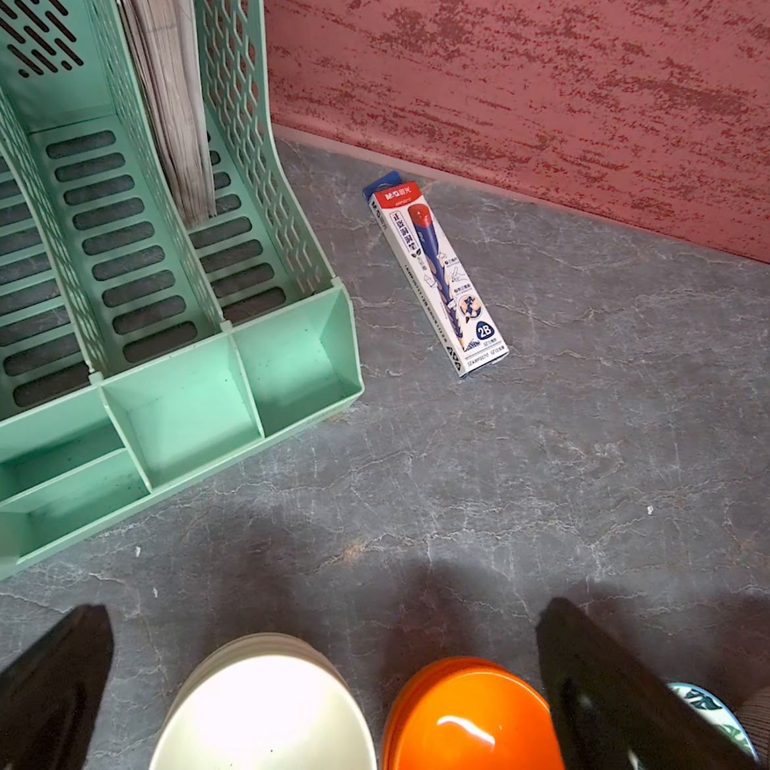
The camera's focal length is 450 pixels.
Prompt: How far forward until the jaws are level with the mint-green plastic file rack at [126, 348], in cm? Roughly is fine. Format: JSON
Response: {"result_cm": 26}

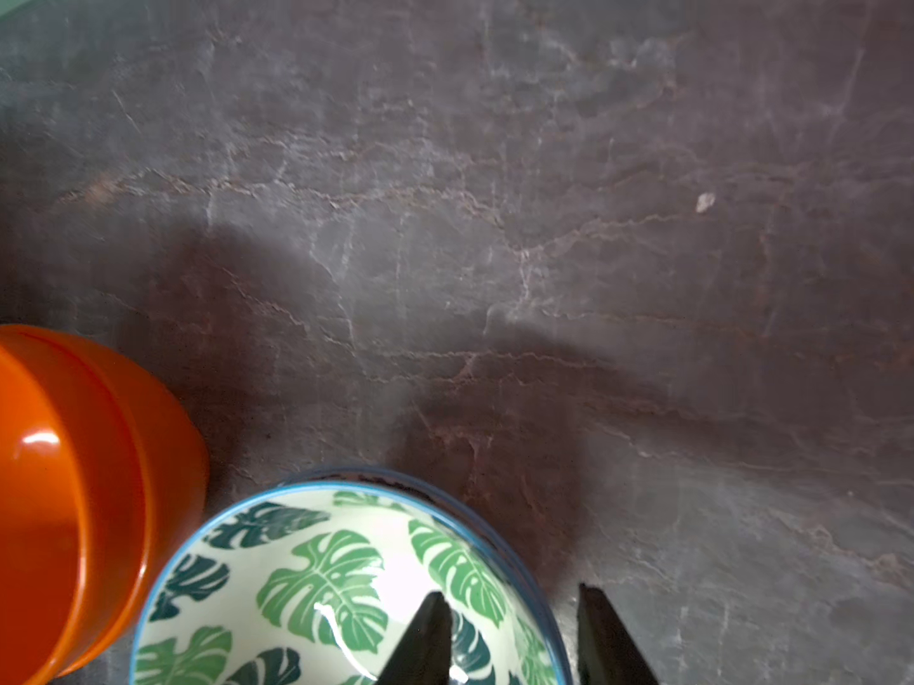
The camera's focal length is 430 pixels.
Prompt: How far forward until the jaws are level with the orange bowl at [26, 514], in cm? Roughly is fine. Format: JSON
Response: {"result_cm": 7}

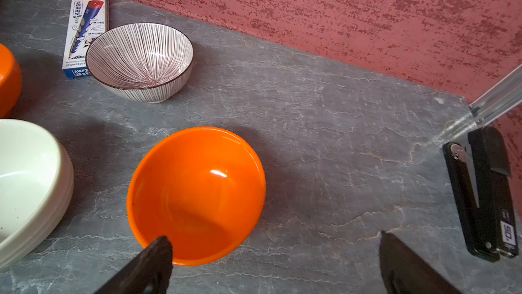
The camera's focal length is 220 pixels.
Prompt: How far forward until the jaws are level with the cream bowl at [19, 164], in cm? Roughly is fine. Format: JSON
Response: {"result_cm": 10}

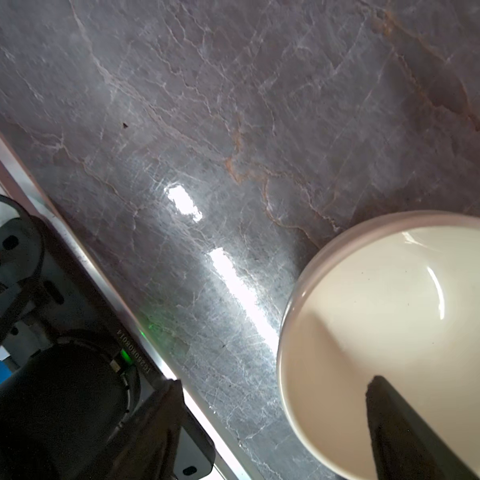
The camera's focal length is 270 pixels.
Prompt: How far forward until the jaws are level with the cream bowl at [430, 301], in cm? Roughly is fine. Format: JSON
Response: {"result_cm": 7}

